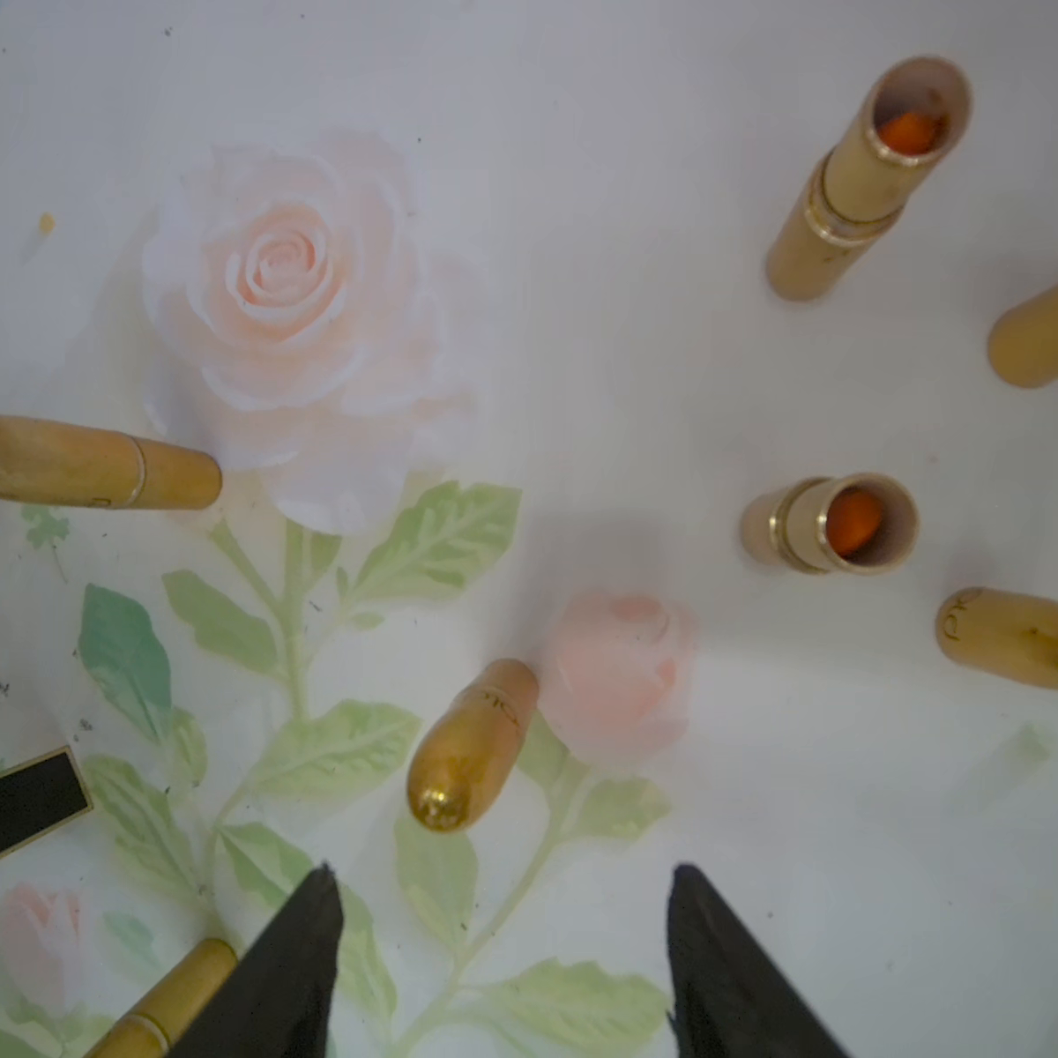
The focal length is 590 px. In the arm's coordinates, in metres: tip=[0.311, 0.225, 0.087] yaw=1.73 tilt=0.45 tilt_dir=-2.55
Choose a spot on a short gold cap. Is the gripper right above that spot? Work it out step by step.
Short gold cap: at (471, 741)
Spot straight below the gripper: (559, 721)
Gap right in the picture ≈ -0.011 m
Gap up in the picture ≈ 0.015 m (measured parallel to the ground, though from here the point appears below the landing spot)
Picture right, in the arm's axes = (cos(yaw), sin(yaw)) = (cos(1.73), sin(1.73)) = (-0.159, 0.987)
Picture up, in the arm's axes = (-sin(yaw), cos(yaw)) = (-0.987, -0.159)
Move = gap right × picture right + gap up × picture up = -0.011 × (-0.159, 0.987) + 0.015 × (-0.987, -0.159) = (-0.013, -0.013) m
Goal = tip + move = (0.311, 0.225) + (-0.013, -0.013) = (0.298, 0.212) m
Length of the move = √((-0.013)² + (-0.013)²) = 0.018 m
Lined up (within 0.02 m)? 0.018 < 0.02, so yes
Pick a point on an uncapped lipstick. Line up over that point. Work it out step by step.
Uncapped lipstick: at (832, 526)
Spot straight below the gripper: (559, 721)
Gap right in the picture ≈ 0.054 m
Gap up in the picture ≈ 0.054 m
Picture right, in the arm's axes = (cos(yaw), sin(yaw)) = (cos(1.73), sin(1.73)) = (-0.159, 0.987)
Picture up, in the arm's axes = (-sin(yaw), cos(yaw)) = (-0.987, -0.159)
Move = gap right × picture right + gap up × picture up = 0.054 × (-0.159, 0.987) + 0.054 × (-0.987, -0.159) = (-0.062, 0.045) m
Goal = tip + move = (0.311, 0.225) + (-0.062, 0.045) = (0.249, 0.270) m
Length of the move = √((-0.062)² + 0.045²) = 0.077 m
Lined up before the move (within 0.02 m)? 0.077 ≥ 0.02, so no
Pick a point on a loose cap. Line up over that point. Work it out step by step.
Loose cap: at (1031, 638)
Spot straight below the gripper: (559, 721)
Gap right in the picture ≈ 0.101 m
Gap up in the picture ≈ 0.032 m
Picture right, in the arm's axes = (cos(yaw), sin(yaw)) = (cos(1.73), sin(1.73)) = (-0.159, 0.987)
Picture up, in the arm's axes = (-sin(yaw), cos(yaw)) = (-0.987, -0.159)
Move = gap right × picture right + gap up × picture up = 0.101 × (-0.159, 0.987) + 0.032 × (-0.987, -0.159) = (-0.048, 0.095) m
Goal = tip + move = (0.311, 0.225) + (-0.048, 0.095) = (0.263, 0.320) m
Length of the move = √((-0.048)² + 0.095²) = 0.106 m
Lined up before the move (within 0.02 m)? 0.106 ≥ 0.02, so no
